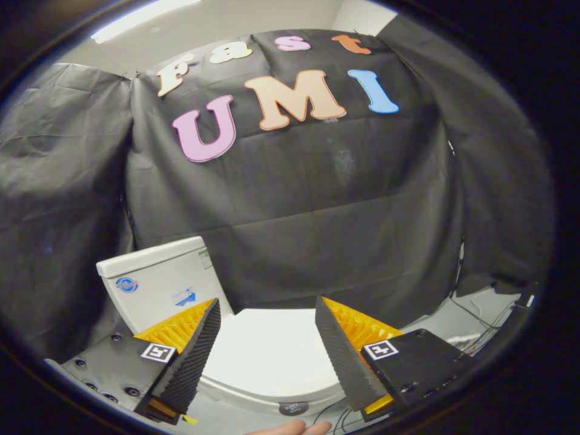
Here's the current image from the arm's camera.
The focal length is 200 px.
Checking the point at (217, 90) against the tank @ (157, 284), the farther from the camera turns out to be the point at (217, 90).
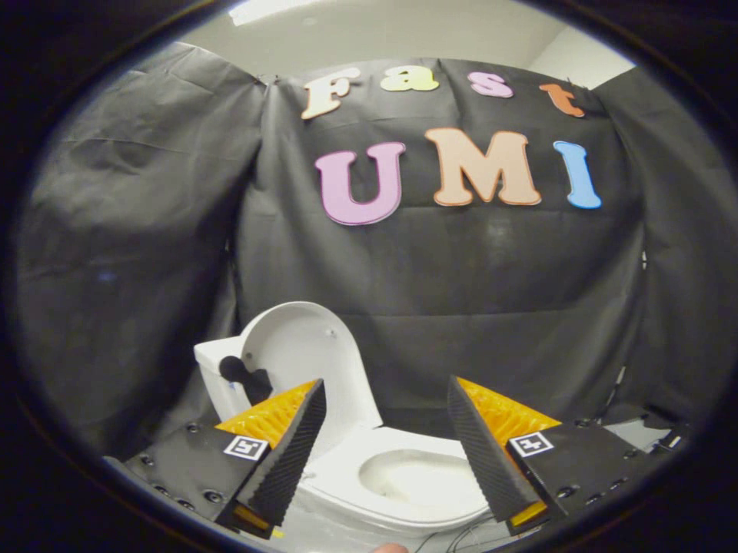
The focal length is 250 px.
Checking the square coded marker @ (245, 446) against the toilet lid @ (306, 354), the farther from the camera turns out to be the toilet lid.
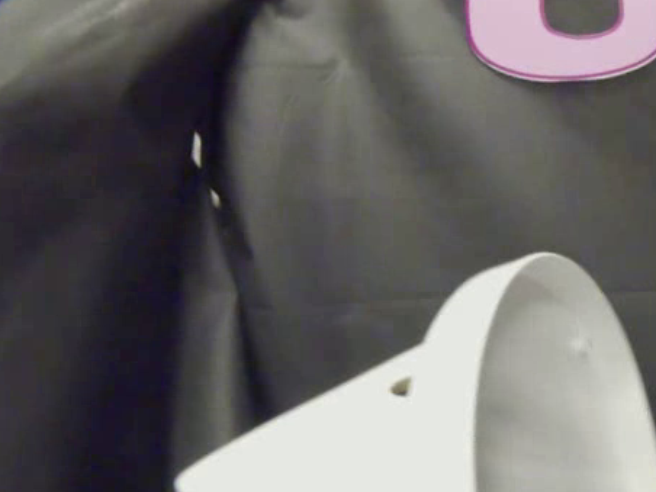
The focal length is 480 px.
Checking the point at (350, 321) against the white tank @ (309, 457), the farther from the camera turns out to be the point at (350, 321).
